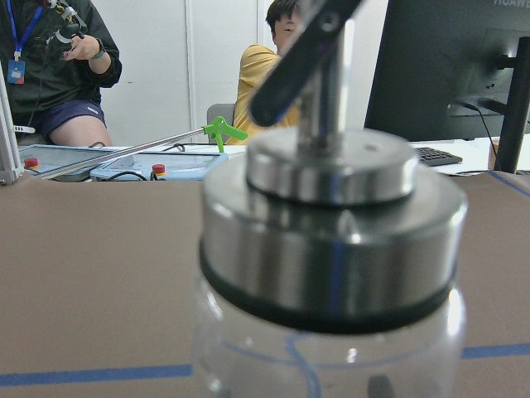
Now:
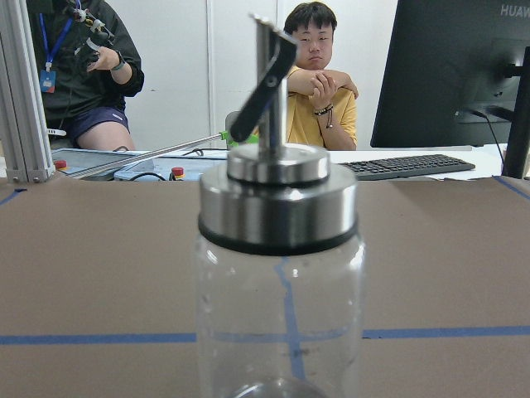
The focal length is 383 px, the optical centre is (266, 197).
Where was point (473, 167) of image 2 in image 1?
[460, 160]
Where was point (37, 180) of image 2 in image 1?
[4, 182]
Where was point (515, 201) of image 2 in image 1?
[514, 197]
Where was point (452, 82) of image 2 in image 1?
[445, 74]
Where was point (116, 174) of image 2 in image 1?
[92, 172]
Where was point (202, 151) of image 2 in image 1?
[184, 146]
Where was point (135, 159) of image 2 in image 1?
[113, 156]
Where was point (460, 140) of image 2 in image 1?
[452, 134]
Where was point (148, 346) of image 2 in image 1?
[133, 383]
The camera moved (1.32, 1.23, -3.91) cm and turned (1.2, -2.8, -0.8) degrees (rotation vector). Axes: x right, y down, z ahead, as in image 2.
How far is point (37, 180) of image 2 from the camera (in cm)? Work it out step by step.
Match in image 1: (4, 182)
Lens distortion: small
Corrected for the turn = (4, 182) rotated by (-1.2, 2.8, 0.8) degrees = (31, 187)
Disparity in y = 187 - 180 = 7 px, too small to triangulate
Depth by eye ≈ 62.6 cm
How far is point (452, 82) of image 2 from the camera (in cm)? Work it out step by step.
Match in image 1: (445, 74)
Lens distortion: small
Corrected for the turn = (445, 74) rotated by (-1.2, 2.8, 0.8) degrees = (469, 83)
Disparity in x = 469 - 452 = 17 px
Pixels from centre = 469 - 266 = 203 px
Depth = (focal length * move right - pixels from centre * move ahead) / disparity = (383 * 1.32 - 203 * (-3.91)) / 17 = (505.56 - (-793.73)) / 17 = 1299.29 / 17 = 76.4 cm
